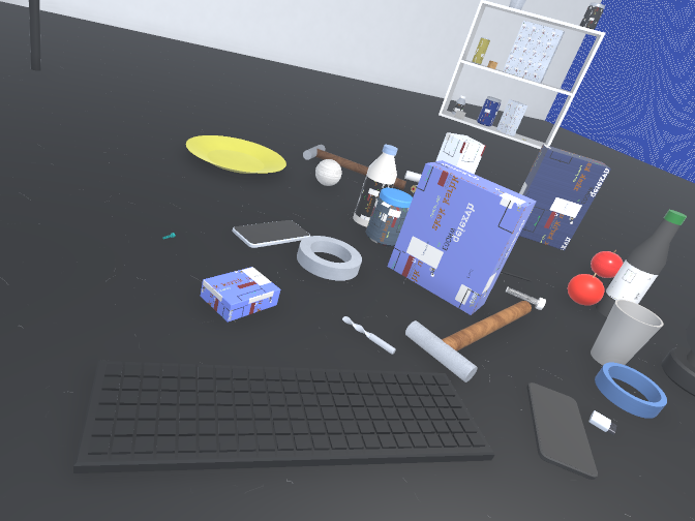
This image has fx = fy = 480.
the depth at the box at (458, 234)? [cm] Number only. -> 82.3
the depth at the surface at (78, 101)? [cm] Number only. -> 125.9
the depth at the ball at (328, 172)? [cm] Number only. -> 117.7
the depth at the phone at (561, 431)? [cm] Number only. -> 63.2
